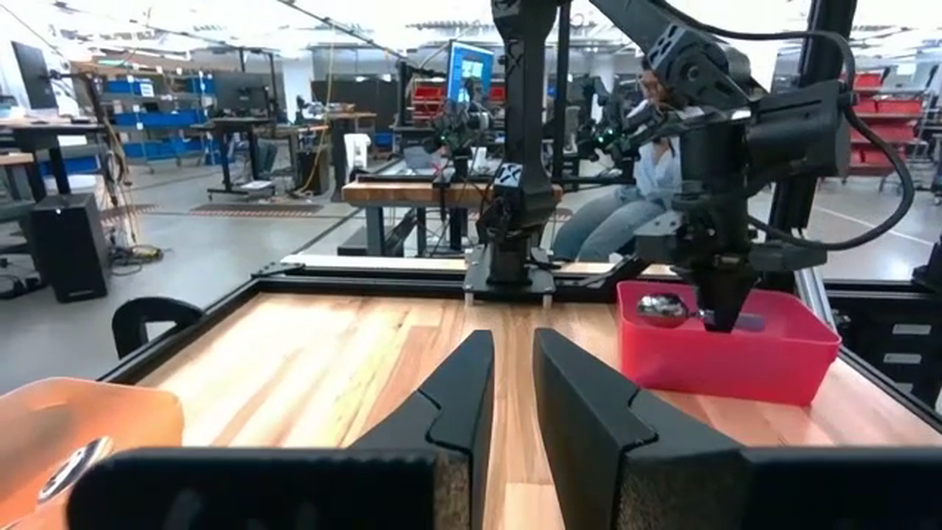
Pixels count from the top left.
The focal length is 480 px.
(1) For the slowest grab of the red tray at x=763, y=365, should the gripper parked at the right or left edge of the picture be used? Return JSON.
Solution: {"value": "left"}
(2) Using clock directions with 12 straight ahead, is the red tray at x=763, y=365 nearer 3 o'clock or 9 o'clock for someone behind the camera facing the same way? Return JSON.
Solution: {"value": "3 o'clock"}
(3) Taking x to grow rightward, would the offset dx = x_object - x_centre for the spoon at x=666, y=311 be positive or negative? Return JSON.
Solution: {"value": "positive"}
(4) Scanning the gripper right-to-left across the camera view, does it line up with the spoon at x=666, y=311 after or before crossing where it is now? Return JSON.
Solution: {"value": "before"}
